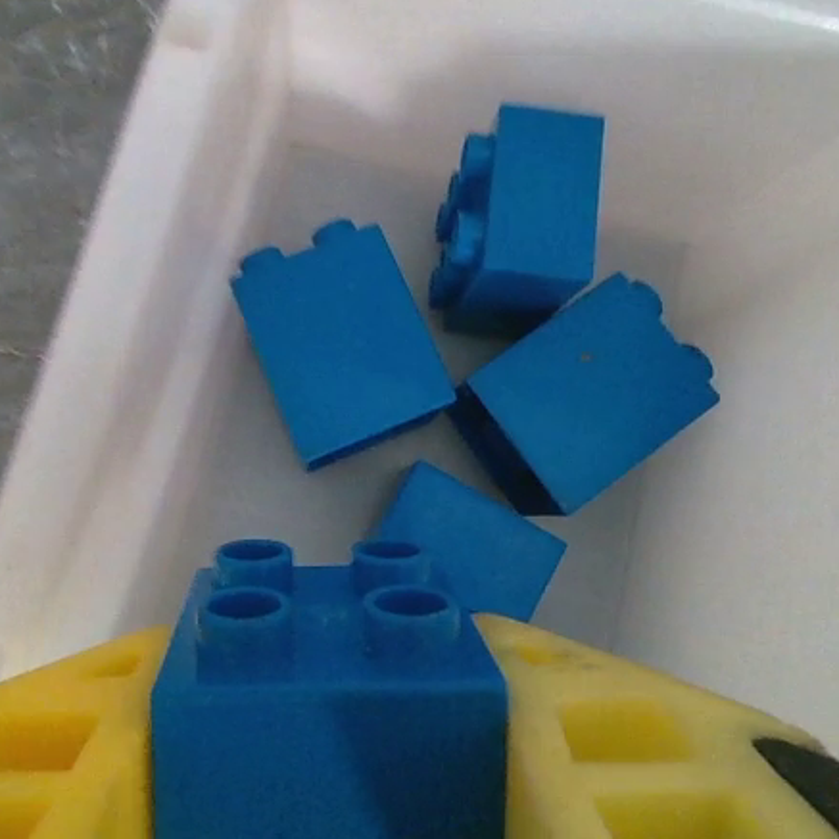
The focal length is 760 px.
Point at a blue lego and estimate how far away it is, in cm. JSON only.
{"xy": [329, 699], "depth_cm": 6.5}
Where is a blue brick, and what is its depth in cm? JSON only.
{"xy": [598, 386], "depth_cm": 14.2}
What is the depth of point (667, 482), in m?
0.158
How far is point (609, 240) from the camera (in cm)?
17.8
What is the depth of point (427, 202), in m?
0.179
